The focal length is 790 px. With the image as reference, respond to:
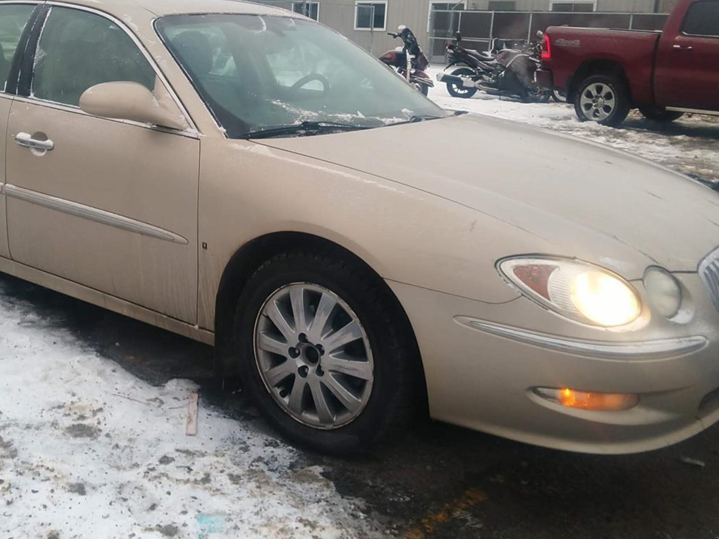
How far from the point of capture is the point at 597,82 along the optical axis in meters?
11.8

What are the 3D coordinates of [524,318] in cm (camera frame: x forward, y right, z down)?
(235, 48, 14)

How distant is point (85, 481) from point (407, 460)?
1101 millimetres

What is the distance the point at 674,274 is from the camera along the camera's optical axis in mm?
2487

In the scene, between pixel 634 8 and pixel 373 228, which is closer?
pixel 373 228

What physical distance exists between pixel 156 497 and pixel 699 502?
1777mm

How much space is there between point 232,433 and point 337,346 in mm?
572

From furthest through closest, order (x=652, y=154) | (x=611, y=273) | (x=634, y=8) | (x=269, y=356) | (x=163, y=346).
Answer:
(x=634, y=8), (x=652, y=154), (x=163, y=346), (x=269, y=356), (x=611, y=273)

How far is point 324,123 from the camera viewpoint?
317 cm

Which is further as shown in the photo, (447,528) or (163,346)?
(163,346)

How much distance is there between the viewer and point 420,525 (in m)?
2.51

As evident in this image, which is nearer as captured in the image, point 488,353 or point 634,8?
point 488,353

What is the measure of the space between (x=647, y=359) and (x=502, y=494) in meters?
0.71

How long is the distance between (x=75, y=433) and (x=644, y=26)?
2011cm

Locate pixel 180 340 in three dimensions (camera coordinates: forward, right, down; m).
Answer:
(3.71, -0.84, 0.33)

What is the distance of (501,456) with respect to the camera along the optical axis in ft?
9.72

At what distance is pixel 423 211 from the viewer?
8.21 feet

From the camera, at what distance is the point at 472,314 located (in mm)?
2407

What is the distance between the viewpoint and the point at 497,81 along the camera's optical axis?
14642 mm

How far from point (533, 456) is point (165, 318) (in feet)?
4.88

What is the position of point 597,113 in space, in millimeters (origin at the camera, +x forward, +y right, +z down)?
(11971, 3538, -2340)

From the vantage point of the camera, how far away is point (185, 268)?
2.98m

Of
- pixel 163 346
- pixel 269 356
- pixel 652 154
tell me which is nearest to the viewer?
pixel 269 356
